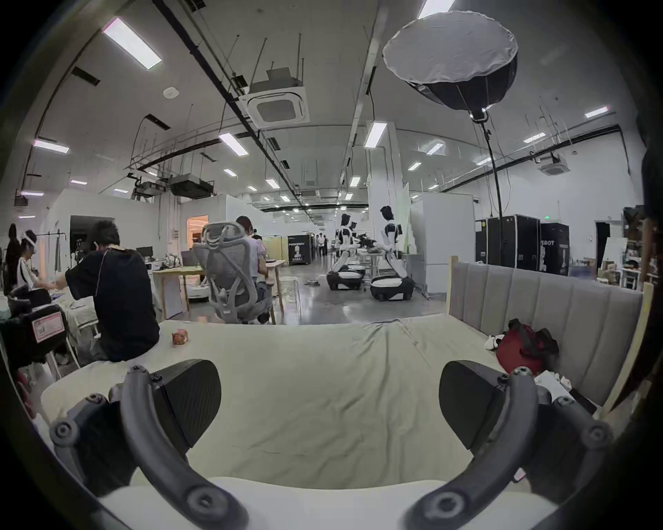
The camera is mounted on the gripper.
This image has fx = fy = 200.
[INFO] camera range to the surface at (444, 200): 2.632 meters
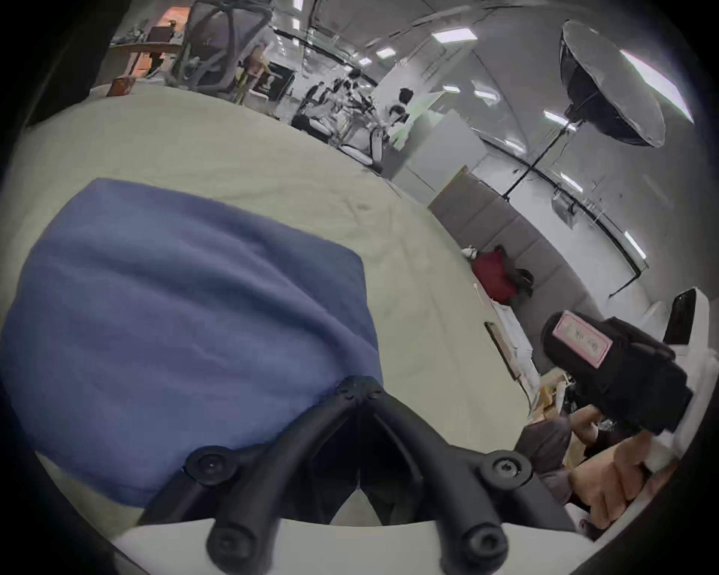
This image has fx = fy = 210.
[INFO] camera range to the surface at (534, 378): 0.386 meters
